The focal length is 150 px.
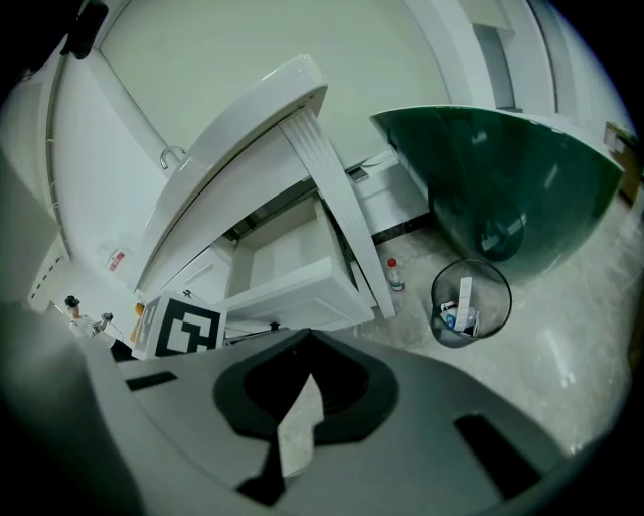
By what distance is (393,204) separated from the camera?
69.9 centimetres

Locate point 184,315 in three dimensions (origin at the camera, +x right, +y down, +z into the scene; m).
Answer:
(-0.114, 0.050, 0.100)

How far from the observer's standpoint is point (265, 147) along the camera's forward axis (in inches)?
7.12

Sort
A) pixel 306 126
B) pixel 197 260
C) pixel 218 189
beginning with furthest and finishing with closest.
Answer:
1. pixel 197 260
2. pixel 218 189
3. pixel 306 126

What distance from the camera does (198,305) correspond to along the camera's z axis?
0.11 metres

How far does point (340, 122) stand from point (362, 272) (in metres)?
0.70

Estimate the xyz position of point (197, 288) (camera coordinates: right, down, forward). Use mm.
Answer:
(-396, 103, 418)

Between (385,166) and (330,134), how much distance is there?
0.30 metres

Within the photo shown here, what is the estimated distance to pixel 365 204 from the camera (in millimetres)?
704

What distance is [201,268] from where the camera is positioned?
1.159 ft

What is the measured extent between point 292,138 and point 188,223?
0.857 feet

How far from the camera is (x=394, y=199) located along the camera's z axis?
2.228ft

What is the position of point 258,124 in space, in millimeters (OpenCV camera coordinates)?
(-70, -155, 136)

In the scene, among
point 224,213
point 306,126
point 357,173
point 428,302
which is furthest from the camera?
point 357,173

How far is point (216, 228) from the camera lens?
26.9 cm

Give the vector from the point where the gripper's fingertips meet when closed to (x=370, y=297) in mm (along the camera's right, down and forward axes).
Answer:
(179, 79, 366)

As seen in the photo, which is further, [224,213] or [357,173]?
[357,173]

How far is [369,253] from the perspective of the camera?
0.33m

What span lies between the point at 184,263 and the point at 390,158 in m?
0.91

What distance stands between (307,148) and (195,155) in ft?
0.51

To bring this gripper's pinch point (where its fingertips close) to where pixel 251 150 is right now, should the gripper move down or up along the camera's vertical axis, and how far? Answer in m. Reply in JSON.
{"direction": "up", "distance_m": 0.206}

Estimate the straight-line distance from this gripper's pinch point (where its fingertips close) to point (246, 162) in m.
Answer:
0.23

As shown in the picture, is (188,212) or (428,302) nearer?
(188,212)

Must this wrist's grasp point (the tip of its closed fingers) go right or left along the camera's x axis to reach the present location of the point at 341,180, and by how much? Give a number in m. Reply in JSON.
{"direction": "right", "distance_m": 0.044}

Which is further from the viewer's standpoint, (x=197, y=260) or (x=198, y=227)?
(x=197, y=260)

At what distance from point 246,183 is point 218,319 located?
7.91 inches

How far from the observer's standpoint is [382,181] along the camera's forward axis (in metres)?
0.62
